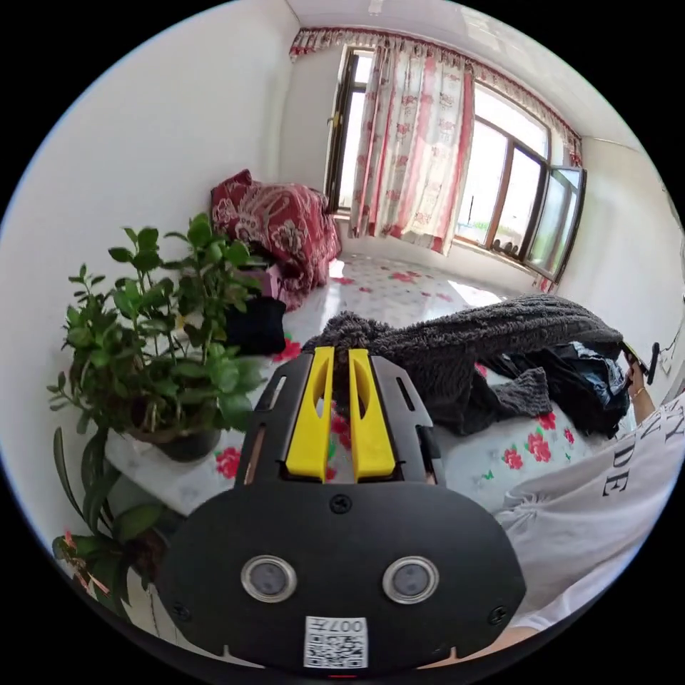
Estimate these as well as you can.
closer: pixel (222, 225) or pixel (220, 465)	pixel (220, 465)
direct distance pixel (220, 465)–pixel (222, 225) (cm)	96.9
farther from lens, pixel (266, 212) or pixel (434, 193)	pixel (434, 193)
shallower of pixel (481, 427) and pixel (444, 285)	pixel (481, 427)
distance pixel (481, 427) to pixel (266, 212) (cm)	111.9
